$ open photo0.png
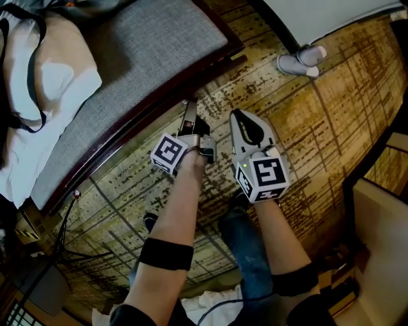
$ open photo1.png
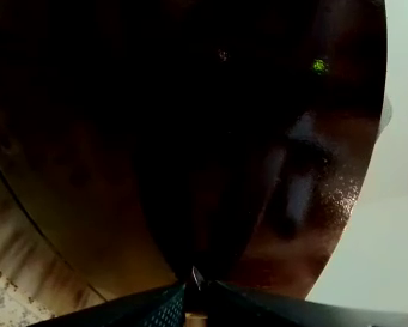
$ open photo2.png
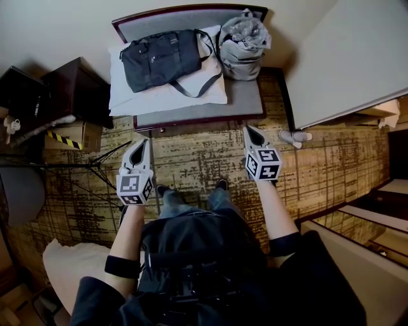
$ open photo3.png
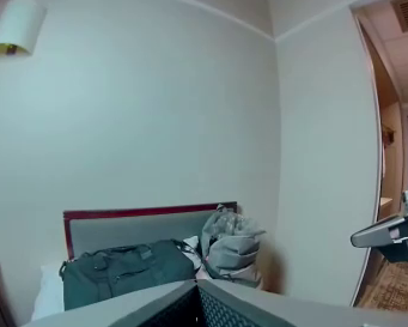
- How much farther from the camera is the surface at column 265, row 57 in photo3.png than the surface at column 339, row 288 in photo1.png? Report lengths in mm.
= 744
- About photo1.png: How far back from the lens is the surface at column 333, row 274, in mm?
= 584
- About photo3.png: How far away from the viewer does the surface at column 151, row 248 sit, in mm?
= 701
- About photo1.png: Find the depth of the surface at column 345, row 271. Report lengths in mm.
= 582
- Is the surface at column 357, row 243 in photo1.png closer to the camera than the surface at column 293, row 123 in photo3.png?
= yes
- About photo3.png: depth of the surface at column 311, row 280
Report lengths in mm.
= 973
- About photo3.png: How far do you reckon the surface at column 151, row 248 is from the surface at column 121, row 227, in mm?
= 165
